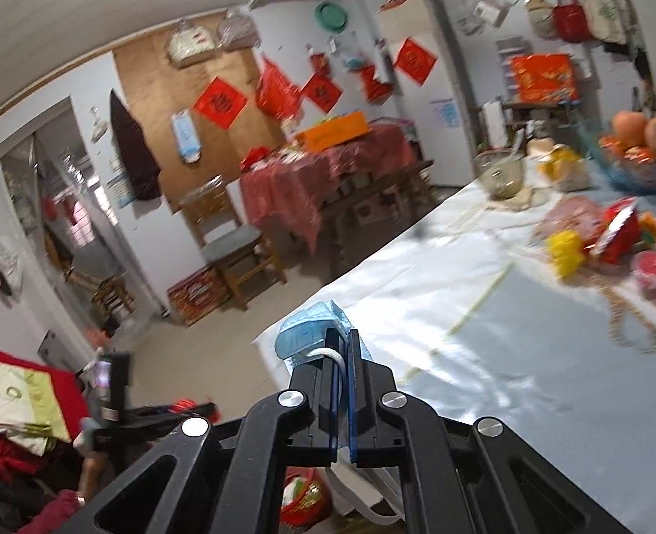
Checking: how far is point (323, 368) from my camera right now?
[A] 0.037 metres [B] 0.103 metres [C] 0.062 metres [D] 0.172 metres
[B] 0.103 metres
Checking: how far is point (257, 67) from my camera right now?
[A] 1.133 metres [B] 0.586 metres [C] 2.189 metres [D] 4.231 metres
[C] 2.189 metres
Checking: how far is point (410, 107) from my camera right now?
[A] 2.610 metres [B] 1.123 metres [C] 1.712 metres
[A] 2.610 metres
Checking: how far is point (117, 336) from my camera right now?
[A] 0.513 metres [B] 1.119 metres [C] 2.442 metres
[C] 2.442 metres
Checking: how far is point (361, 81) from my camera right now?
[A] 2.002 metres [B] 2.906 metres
[B] 2.906 metres
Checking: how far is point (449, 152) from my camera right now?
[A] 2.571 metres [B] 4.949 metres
[A] 2.571 metres
